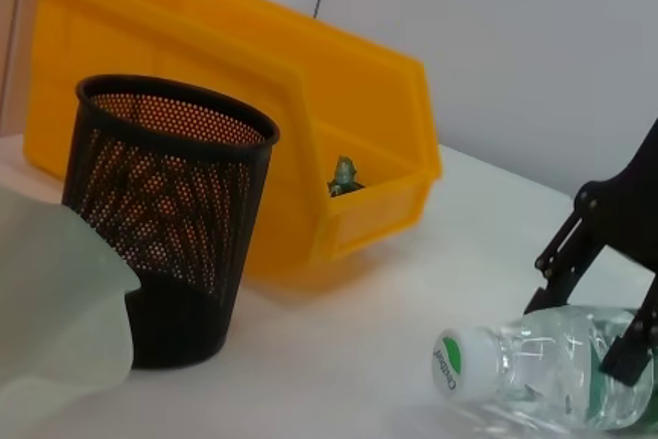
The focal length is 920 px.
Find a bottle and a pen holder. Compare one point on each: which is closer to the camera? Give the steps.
Bottle: pixel (531, 368), depth ≈ 42.0 cm
Pen holder: pixel (169, 155), depth ≈ 35.7 cm
Compare the depths: 35.7 < 42.0
Answer: pen holder
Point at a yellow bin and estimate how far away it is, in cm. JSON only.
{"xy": [342, 94], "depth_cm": 59.2}
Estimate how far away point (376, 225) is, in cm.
52.9
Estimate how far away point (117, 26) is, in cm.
49.2
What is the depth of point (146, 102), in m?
0.420
